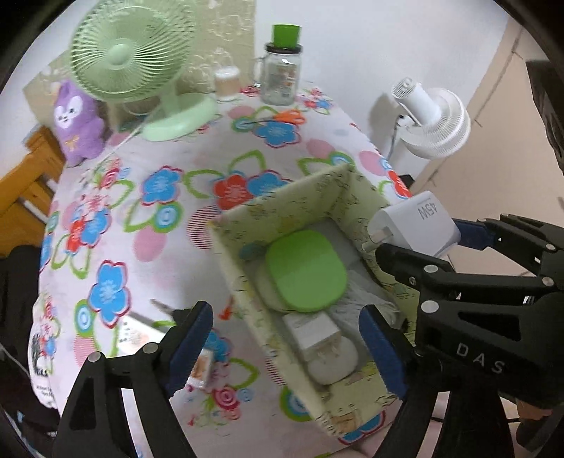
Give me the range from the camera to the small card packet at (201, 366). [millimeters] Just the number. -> 184
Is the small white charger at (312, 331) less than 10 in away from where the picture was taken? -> Yes
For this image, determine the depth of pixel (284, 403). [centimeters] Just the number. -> 19.2
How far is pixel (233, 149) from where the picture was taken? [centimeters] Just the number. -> 33.1
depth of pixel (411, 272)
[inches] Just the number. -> 3.8
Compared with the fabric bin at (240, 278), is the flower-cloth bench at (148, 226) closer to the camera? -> No
